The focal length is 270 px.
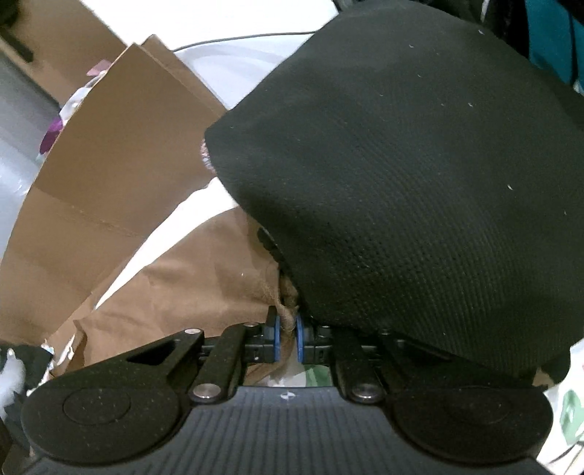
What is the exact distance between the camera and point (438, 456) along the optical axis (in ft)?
0.12

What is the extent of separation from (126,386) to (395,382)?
0.238 feet

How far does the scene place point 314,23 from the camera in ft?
0.93

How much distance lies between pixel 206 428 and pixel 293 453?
0.77 inches

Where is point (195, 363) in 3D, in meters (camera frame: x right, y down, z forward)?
(-0.033, 0.037, 0.079)

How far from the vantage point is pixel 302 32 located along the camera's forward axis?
0.928 feet

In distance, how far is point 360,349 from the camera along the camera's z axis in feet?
0.26

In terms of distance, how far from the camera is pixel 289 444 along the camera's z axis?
0.146 ft

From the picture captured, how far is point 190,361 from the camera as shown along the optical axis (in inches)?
3.03

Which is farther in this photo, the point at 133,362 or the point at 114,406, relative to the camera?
the point at 133,362

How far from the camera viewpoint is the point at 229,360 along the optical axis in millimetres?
74

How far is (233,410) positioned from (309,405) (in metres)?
0.02

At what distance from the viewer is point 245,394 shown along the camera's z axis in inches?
2.37

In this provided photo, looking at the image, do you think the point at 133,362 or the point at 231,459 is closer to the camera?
the point at 231,459

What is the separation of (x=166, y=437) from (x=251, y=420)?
20 mm

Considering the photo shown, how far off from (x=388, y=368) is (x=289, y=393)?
0.03 metres

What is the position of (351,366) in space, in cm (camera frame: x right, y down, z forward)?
(1.6, 3.3, 7.1)

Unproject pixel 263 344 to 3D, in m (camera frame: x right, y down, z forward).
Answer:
(-0.012, 0.034, 0.096)

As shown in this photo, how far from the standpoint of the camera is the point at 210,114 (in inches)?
10.60

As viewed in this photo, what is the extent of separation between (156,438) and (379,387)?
0.05 meters

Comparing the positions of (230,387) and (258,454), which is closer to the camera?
(258,454)
